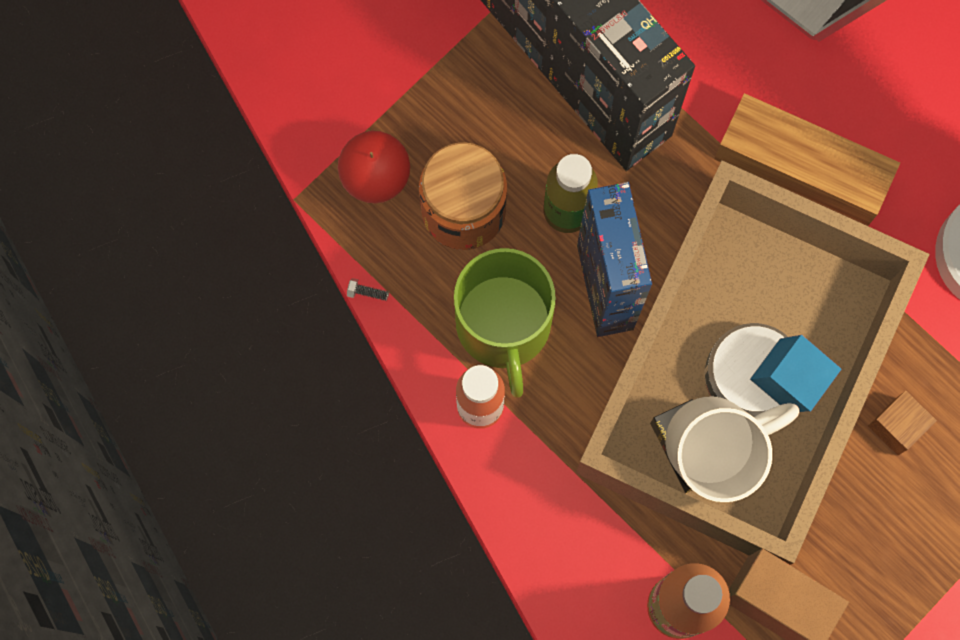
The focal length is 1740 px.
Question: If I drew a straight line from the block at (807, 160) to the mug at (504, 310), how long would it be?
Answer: 0.31 m

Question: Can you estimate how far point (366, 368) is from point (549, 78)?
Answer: 0.72 m

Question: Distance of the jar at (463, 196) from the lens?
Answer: 1.53 m

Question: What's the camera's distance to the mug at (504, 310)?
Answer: 1.60 m

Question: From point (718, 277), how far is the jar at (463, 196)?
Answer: 0.26 m

